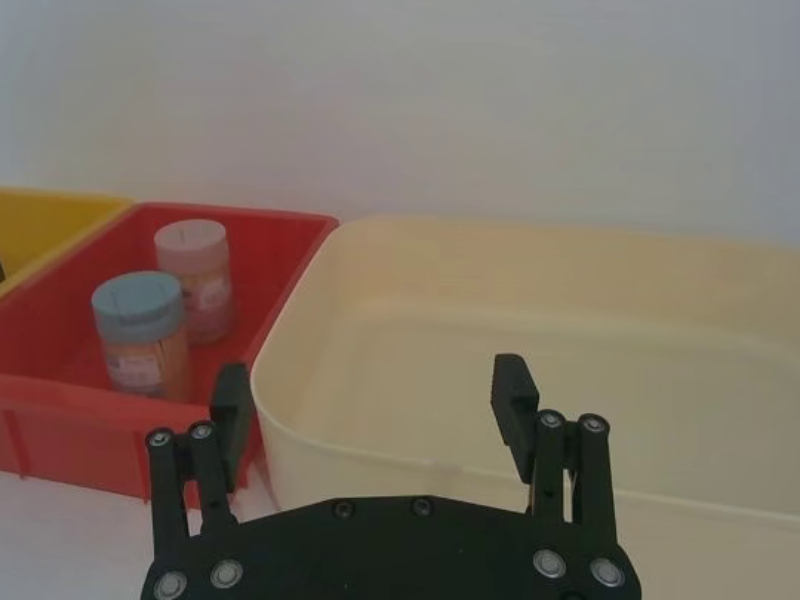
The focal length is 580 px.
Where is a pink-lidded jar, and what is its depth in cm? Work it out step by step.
Pixel: (190, 245)
Edge pixels: (188, 221), (205, 343)
Size in the image = √((205 - 188)² + (343 - 221)²) = 123 px
Actual size ≈ 8.6 cm
Depth = focal length × actual size / size in the image = 580 × 8.6 / 123 = 40.6 cm
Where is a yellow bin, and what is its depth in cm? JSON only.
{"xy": [36, 225], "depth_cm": 51.4}
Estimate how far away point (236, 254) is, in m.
0.471
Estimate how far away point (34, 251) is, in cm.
52.2
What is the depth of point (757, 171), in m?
0.421
